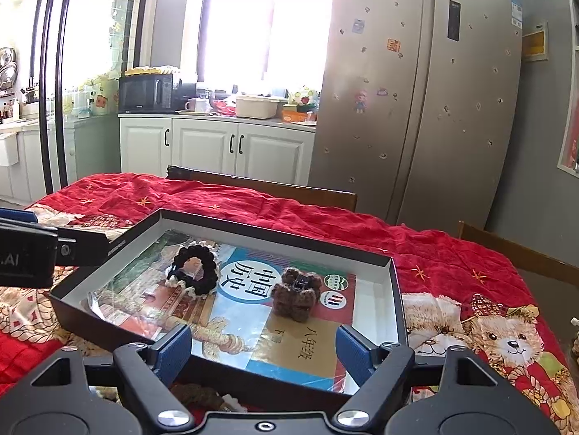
Operator: Which side of the image would the fridge at column 423, row 74 move toward on its way to the black scrunchie, the left or the right?
Options: right | left
Robot: left
Operator: When the fridge at column 423, row 74 is moved to the brown furry hair clip, does it go right or left in the photo?
Options: left | right
Robot: left
Operator: Which way does the fridge at column 423, row 74 need to move relative to the camera to reach the black scrunchie, farther or closer?
Options: closer | farther
Robot: closer
